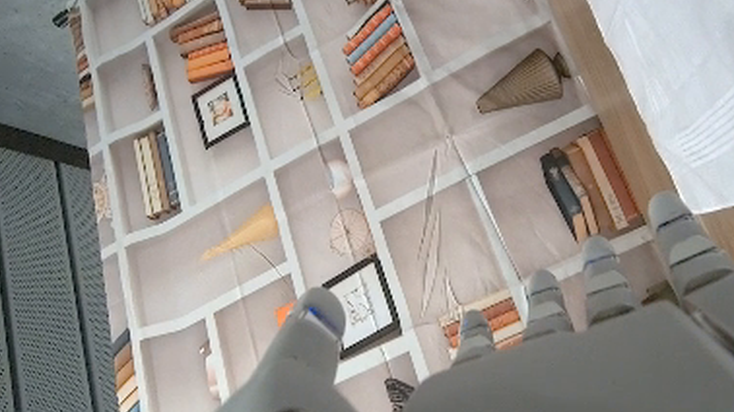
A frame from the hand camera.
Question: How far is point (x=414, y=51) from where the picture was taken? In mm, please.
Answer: 673

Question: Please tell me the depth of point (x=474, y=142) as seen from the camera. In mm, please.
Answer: 597

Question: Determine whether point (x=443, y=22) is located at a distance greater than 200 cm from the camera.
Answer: No.

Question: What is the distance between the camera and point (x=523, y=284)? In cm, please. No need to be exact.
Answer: 52

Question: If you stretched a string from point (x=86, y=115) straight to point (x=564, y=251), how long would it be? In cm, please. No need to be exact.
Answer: 91

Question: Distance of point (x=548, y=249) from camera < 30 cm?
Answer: No.

